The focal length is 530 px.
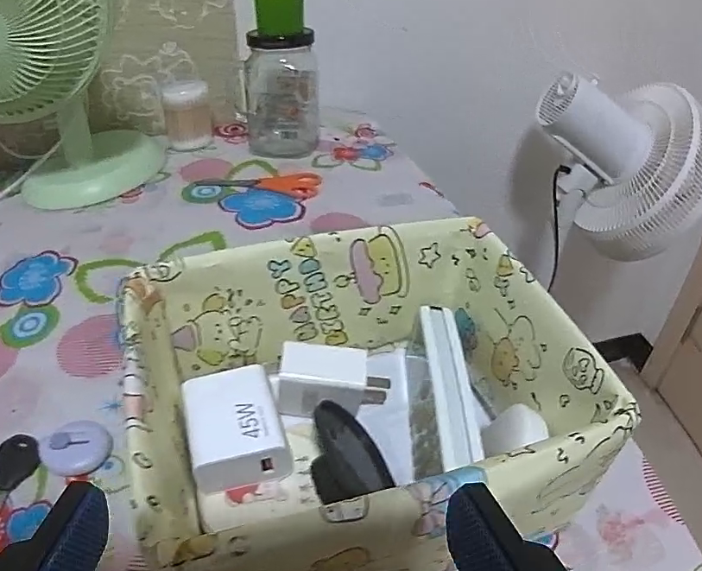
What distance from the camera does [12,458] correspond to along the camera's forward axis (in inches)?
10.06

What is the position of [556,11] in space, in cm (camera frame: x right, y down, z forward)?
(32.9, -42.9, 70.7)

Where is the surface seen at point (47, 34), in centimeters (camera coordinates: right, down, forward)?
(-24.0, -21.9, 35.4)

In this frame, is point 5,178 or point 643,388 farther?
point 643,388

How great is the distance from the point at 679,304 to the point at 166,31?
49.51 inches

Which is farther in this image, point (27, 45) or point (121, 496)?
point (27, 45)

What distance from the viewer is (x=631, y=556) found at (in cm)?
23.4

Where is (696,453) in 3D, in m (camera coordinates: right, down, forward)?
(0.922, 0.396, 1.129)

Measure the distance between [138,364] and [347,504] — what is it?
0.329ft

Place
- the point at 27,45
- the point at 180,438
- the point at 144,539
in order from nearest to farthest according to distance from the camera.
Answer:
1. the point at 144,539
2. the point at 180,438
3. the point at 27,45

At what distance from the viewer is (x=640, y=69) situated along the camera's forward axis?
80.5cm

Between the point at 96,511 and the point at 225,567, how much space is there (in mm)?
56

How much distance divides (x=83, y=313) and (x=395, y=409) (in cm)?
24.2

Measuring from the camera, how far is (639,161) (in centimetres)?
65.4

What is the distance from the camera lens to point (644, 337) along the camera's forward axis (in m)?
1.330

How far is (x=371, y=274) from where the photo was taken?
0.290 meters

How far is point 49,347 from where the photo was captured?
0.334m

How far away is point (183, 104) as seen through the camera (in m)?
0.567

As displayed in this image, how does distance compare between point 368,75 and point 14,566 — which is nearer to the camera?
point 14,566

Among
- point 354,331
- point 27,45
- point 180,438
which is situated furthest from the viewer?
point 27,45

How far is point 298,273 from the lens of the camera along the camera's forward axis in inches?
10.77

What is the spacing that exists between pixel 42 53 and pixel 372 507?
431mm

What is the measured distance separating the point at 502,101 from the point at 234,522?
2.435 feet
